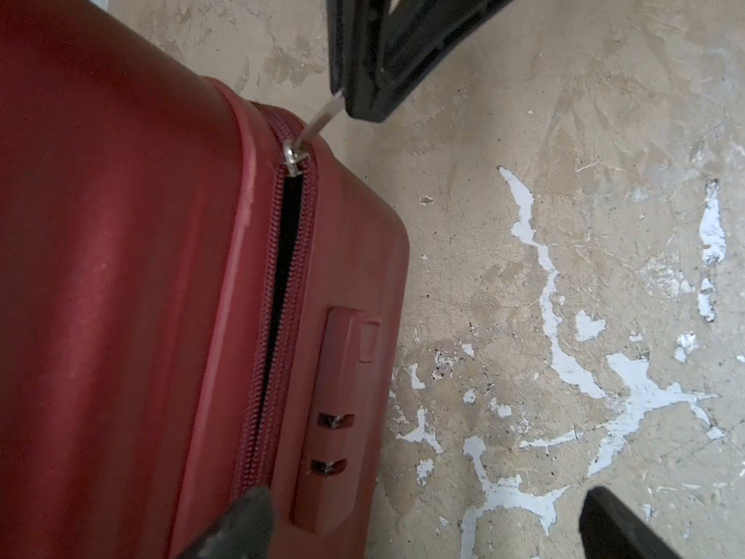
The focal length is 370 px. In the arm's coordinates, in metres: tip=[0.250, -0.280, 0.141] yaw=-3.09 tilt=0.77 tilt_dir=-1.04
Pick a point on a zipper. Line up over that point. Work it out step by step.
Zipper: pixel (294, 194)
Going straight down, the gripper lands at: (520, 439)
Error right in the picture ≈ -0.054 m
Error up in the picture ≈ 0.094 m
Picture right, in the arm's axes = (cos(yaw), sin(yaw)) = (cos(-3.09), sin(-3.09)) = (-0.999, -0.052)
Picture up, in the arm's axes = (-sin(yaw), cos(yaw)) = (0.052, -0.999)
Move = error right × picture right + error up × picture up = -0.054 × (-0.999, -0.052) + 0.094 × (0.052, -0.999) = (0.059, -0.091) m
Goal = tip + move = (0.250, -0.280) + (0.059, -0.091) = (0.309, -0.371) m
Distance to move = √(0.059² + (-0.091)²) = 0.108 m
Lined up already (within 0.02 m)? 0.108 ≥ 0.02, so no
